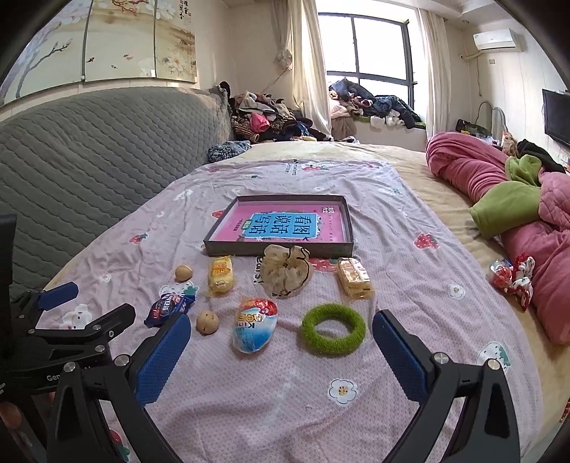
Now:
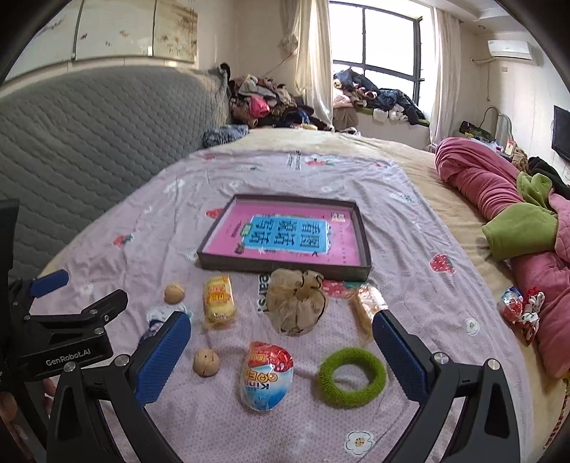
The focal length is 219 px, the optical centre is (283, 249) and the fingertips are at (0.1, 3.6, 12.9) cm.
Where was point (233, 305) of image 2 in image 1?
[232, 277]
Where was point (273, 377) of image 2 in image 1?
[258, 318]
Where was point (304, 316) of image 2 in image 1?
[291, 281]
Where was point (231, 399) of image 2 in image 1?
[225, 348]
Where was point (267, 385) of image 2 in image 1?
[253, 324]
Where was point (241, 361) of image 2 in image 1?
[236, 319]
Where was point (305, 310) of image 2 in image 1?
[291, 275]
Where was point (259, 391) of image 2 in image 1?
[246, 330]
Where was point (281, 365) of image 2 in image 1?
[266, 309]
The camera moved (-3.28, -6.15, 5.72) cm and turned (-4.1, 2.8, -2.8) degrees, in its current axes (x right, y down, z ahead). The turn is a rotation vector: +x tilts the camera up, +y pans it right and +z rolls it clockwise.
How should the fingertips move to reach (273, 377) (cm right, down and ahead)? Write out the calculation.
In image 1: (258, 318)
Lens distortion: too large to triangulate
Depth ≈ 17.9 cm
Right of the camera ≈ -0.9 cm
Down from the camera ≈ 12.0 cm
From the fingertips = (right, down, depth) - fingertips = (-0.9, 12.0, 17.9) - (0.1, 3.6, 12.9) = (-1.0, 8.4, 5.0) cm
Would the fingertips close on that exact spot? no
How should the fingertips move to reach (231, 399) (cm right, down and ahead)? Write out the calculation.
In image 1: (225, 348)
Lens distortion: too large to triangulate
Depth ≈ 19.5 cm
Right of the camera ≈ -5.7 cm
Down from the camera ≈ 16.5 cm
From the fingertips = (right, down, depth) - fingertips = (-5.7, 16.5, 19.5) - (0.1, 3.6, 12.9) = (-5.8, 12.9, 6.6) cm
Would the fingertips close on that exact spot? no
